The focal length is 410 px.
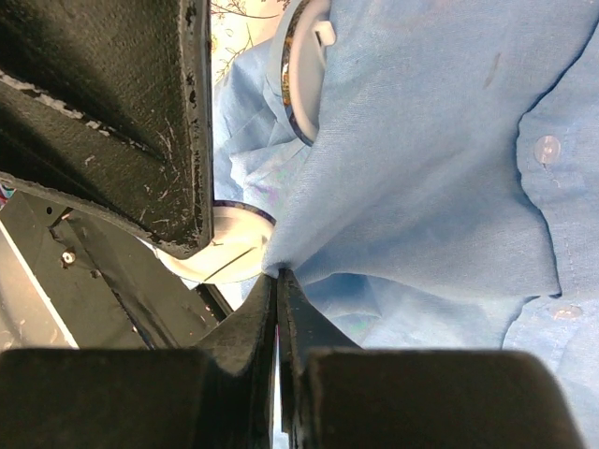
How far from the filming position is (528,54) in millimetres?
178

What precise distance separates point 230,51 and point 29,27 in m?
0.211

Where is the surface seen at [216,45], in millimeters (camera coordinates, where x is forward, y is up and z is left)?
(269, 120, 56)

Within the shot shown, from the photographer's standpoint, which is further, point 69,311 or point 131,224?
point 69,311

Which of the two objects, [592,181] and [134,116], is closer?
[134,116]

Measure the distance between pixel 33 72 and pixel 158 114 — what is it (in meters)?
0.024

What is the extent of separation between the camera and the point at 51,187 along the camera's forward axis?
0.300ft

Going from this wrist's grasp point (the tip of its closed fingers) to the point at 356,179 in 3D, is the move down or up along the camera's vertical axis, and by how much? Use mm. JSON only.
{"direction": "up", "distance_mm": 35}

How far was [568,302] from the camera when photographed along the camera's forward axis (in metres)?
0.199

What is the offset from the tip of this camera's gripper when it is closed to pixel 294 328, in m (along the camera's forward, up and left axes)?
(-0.059, -0.003, -0.007)

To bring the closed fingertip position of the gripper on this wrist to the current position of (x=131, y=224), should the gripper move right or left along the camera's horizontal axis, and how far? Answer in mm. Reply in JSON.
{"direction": "left", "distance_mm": 37}

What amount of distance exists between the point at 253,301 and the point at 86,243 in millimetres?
251

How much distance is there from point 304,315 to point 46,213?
300 millimetres

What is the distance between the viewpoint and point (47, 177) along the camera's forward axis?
0.091 meters

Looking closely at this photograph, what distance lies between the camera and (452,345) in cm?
22.7

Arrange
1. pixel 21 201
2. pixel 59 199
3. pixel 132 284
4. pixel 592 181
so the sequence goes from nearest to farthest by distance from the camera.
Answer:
pixel 59 199 < pixel 592 181 < pixel 132 284 < pixel 21 201

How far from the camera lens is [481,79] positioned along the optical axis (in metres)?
0.168

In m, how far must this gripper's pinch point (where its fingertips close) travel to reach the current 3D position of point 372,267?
0.055

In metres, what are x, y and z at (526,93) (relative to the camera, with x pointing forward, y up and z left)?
(0.188, 0.060, -0.103)

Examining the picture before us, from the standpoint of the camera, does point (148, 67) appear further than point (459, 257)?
No

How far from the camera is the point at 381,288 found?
212 mm

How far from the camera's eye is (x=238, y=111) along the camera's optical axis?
24.3cm

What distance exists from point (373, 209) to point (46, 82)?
0.119 metres

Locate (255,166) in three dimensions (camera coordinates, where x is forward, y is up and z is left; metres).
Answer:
(0.231, 0.033, 0.026)

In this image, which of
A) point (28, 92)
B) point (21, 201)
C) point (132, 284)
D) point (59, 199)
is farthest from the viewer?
point (21, 201)

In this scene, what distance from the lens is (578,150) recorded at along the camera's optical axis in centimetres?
19.7

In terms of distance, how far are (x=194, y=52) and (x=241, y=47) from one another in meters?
0.207
